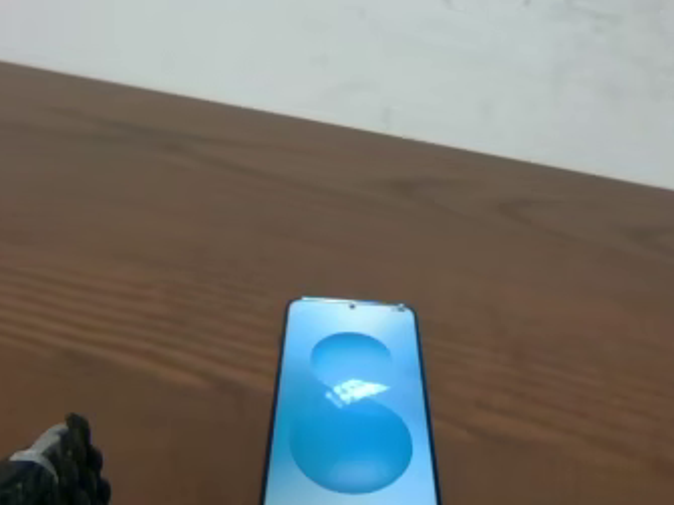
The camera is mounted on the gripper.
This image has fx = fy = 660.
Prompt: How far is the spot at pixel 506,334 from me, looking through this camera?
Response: Roughly 38.8 cm.

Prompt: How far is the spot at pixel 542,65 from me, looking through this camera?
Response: Roughly 55.7 cm.

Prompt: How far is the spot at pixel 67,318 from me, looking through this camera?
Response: Roughly 36.7 cm.

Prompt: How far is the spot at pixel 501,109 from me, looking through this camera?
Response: Roughly 58.5 cm.

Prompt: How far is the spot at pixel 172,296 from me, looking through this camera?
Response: Roughly 39.0 cm.

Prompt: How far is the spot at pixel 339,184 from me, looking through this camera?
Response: Roughly 52.7 cm.

